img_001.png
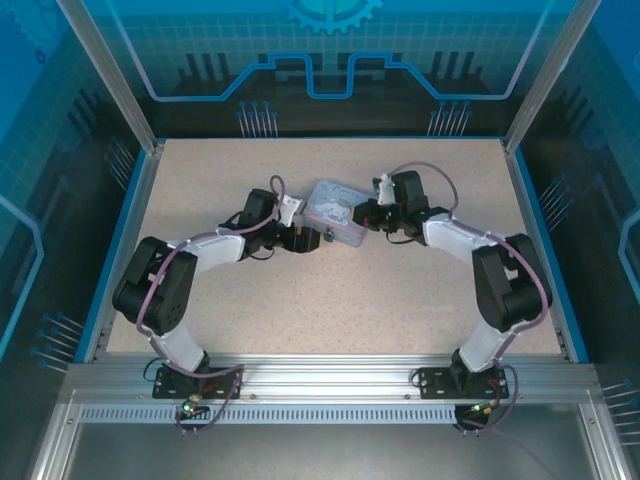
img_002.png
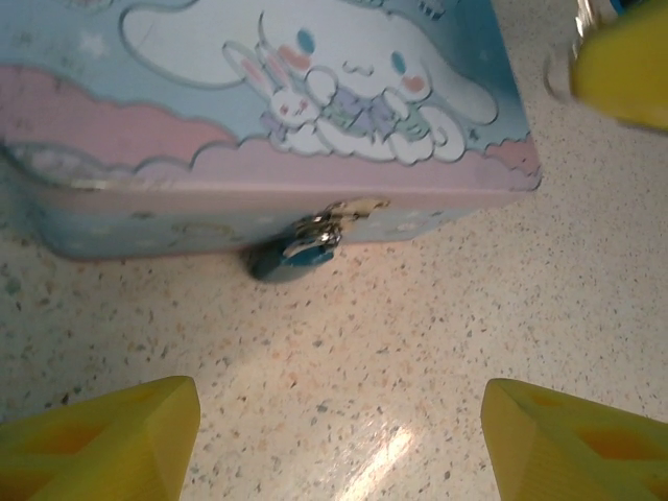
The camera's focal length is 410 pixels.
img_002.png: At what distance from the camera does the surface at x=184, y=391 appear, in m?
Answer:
0.086 m, roughly.
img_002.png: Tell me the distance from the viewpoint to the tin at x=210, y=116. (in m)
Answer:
The depth is 0.094 m.
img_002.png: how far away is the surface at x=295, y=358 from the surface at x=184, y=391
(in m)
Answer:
0.085 m or so.
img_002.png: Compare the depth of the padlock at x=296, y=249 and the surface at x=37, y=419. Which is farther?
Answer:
Probably the padlock at x=296, y=249.
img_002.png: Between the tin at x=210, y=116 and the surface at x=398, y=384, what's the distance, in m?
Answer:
0.147 m
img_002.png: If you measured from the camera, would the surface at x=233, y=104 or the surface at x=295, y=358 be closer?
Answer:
I'd say the surface at x=233, y=104.
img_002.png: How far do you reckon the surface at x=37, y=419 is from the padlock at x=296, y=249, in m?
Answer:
Approximately 0.089 m.
